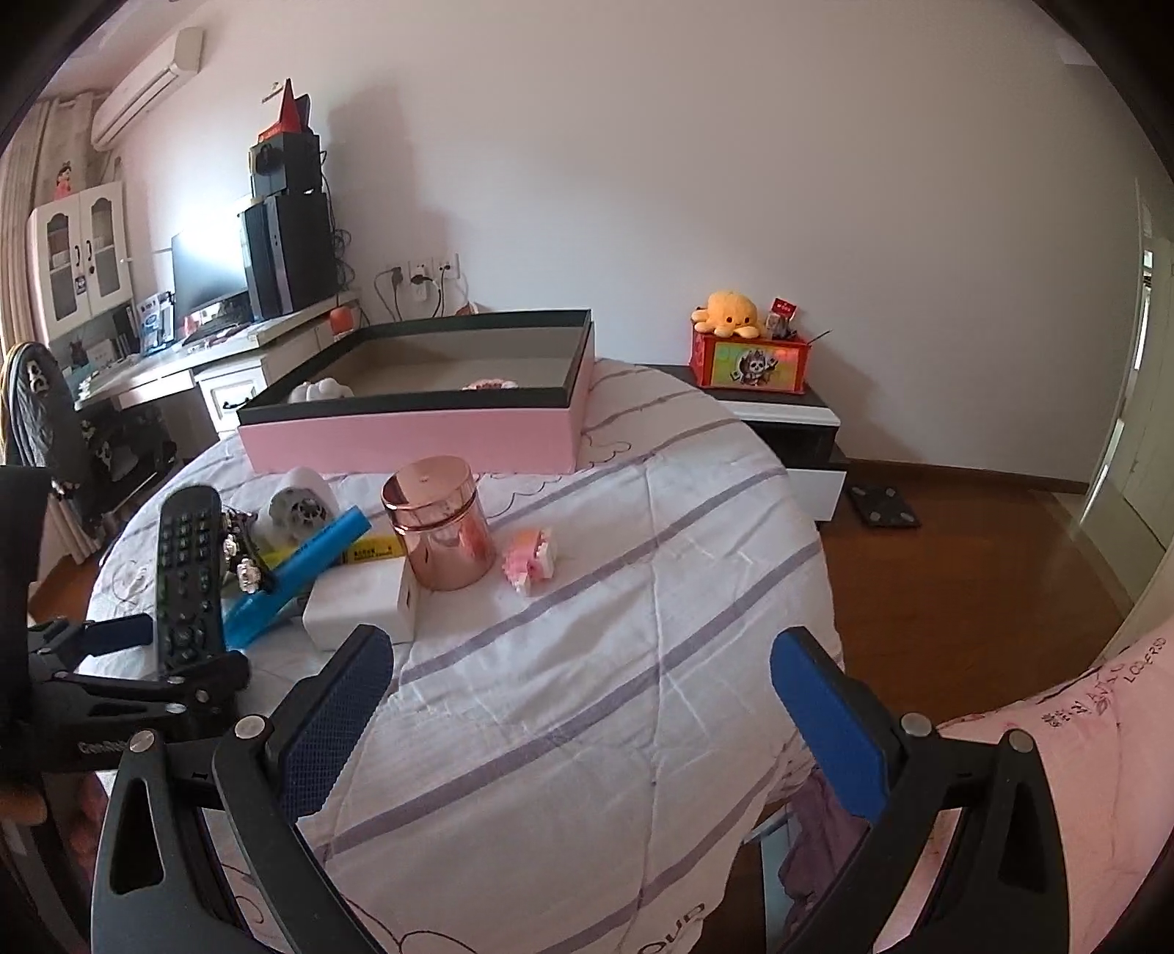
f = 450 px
Grasp planning: width of the small pink brick toy?
Answer: 2.4cm wide.
